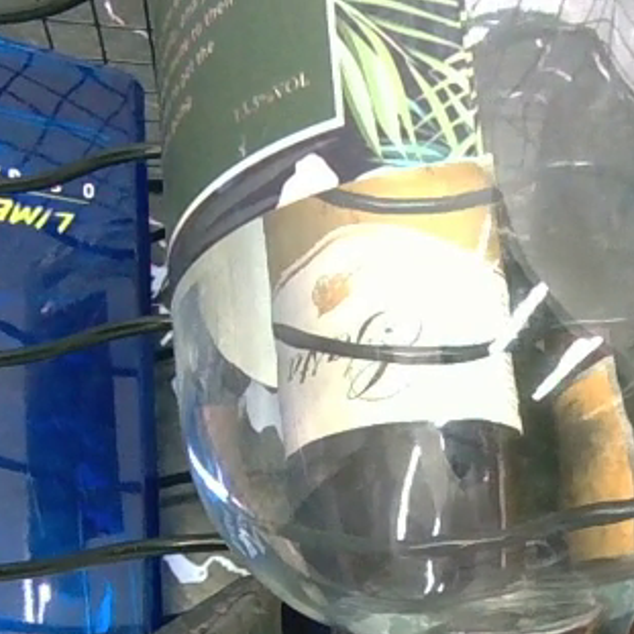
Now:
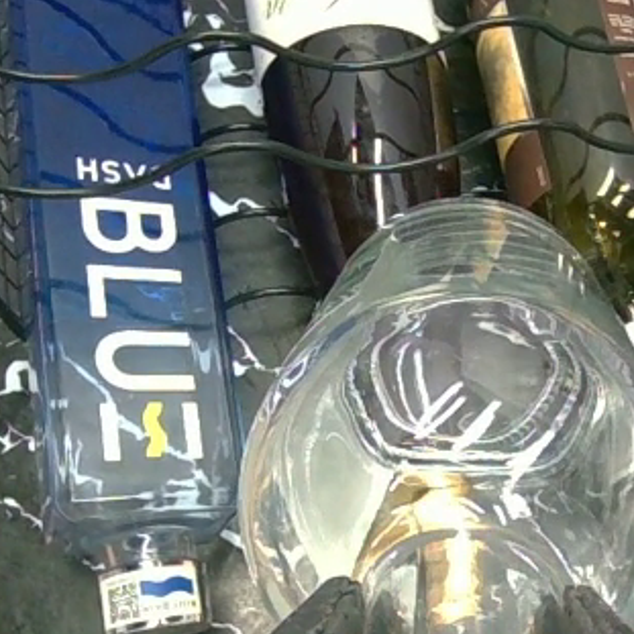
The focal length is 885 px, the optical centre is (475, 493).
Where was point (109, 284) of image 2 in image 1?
out of view
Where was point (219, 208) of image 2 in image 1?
[181, 573]
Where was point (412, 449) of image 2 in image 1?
out of view
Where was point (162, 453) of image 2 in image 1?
out of view
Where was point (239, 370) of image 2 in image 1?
out of view
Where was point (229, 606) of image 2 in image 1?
out of view
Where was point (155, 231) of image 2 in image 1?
out of view
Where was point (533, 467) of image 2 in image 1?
out of view
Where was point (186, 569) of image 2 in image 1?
out of view
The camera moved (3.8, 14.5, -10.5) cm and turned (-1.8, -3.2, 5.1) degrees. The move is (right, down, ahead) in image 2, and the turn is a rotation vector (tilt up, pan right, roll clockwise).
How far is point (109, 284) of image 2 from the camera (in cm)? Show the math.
In image 1: out of view, so can't triangulate
Estimated depth ≈ 28.2 cm
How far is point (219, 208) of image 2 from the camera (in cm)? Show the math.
In image 1: (181, 573)
Lens distortion: small
Corrected for the turn = (181, 573) rotated by (1.8, 3.2, -5.1) degrees = (242, 567)
Disparity in y = 567 - 208 = 359 px
Pixels from centre = 567 - 493 = 74 px
Depth = (focal length · move down - pixels from centre · move ahead) / disparity = (885 · 14.5 - 74 · (-10.5)) / 359 = (12832.5 - (-777)) / 359 = 13609.5 / 359 = 37.9 cm
